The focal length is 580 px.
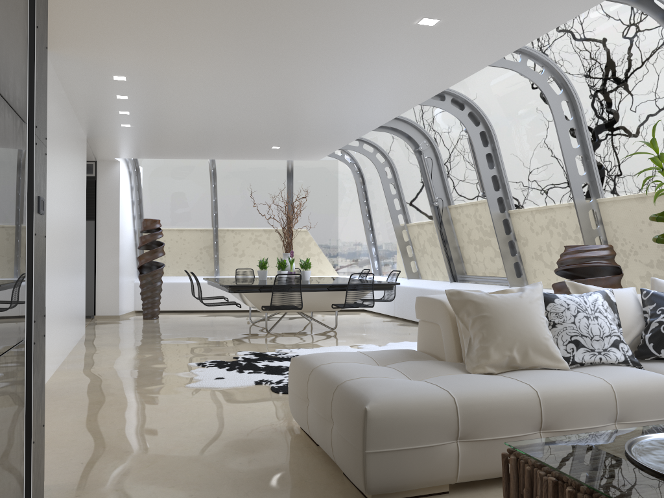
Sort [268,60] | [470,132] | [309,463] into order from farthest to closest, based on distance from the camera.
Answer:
[470,132]
[268,60]
[309,463]

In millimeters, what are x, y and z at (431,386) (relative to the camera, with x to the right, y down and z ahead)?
(488, 672, 2818)

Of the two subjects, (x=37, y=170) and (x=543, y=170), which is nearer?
(x=37, y=170)

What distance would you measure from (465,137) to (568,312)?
5.07 meters

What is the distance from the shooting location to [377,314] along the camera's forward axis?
1128cm

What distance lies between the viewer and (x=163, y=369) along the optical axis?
5707 mm

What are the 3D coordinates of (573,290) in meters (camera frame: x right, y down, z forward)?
(1.58, 0.27, 3.76)

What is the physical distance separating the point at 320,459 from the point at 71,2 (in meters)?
3.49

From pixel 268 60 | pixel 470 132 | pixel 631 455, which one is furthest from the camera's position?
pixel 470 132

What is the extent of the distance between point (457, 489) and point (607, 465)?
1.00 m

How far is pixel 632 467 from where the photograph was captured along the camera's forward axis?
188 centimetres

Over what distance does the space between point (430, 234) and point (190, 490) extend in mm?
7488

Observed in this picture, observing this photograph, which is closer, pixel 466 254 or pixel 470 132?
pixel 470 132

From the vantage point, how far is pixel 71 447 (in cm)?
336

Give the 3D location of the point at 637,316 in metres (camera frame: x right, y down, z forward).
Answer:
(1.93, 0.43, 3.64)

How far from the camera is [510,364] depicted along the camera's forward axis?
3.21 metres

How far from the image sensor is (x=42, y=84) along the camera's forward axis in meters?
2.40

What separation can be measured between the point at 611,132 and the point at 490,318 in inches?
137

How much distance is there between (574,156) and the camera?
238 inches

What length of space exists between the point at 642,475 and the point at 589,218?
15.5ft

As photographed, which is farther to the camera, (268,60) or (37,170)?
(268,60)

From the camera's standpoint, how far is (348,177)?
467 inches

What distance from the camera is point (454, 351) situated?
3.56 metres
